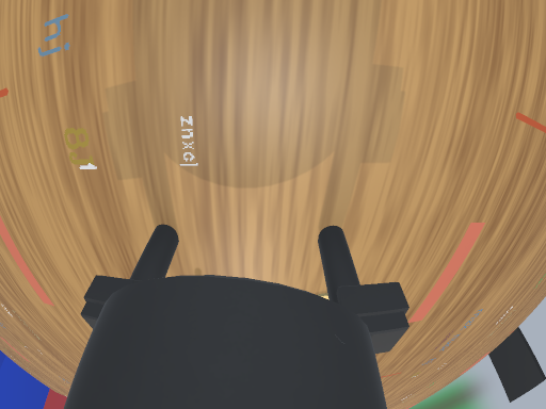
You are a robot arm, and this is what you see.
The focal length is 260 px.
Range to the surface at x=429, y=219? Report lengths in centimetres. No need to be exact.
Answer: ~10 centimetres
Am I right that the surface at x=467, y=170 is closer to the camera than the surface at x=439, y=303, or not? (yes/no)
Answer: Yes
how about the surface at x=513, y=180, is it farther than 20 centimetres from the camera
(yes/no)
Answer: No
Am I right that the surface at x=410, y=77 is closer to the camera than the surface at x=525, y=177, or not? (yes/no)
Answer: Yes
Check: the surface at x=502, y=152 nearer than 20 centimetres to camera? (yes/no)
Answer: Yes
